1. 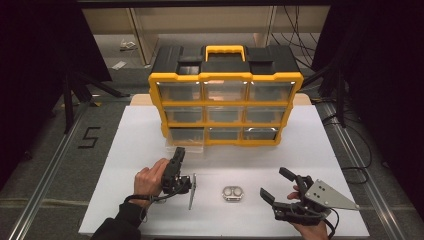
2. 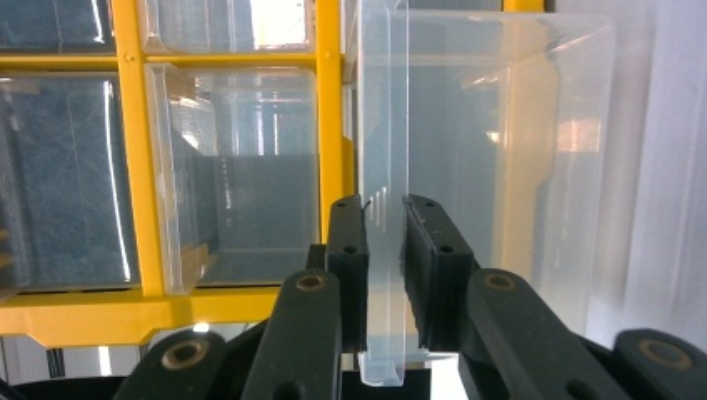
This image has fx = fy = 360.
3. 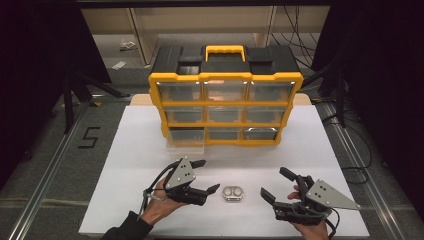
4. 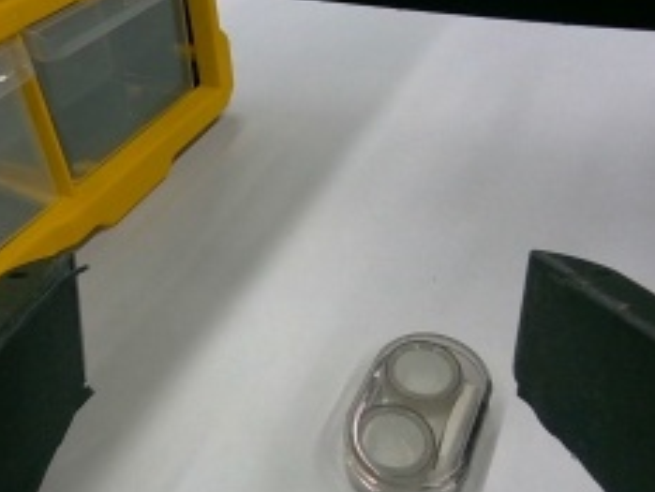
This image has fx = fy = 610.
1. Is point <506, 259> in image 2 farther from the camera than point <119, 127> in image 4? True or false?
false
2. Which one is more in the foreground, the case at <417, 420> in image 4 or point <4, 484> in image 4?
point <4, 484> in image 4
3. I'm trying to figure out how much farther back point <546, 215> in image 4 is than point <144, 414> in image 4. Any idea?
8.7cm
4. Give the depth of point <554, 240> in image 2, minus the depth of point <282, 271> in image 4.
-10.4cm
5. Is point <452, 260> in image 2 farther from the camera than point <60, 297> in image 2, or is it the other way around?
point <60, 297> in image 2
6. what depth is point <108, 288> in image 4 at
27.4cm
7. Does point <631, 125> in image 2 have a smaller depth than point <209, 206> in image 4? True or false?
true
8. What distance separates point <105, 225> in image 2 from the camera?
18.6cm
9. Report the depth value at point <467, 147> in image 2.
18.5cm
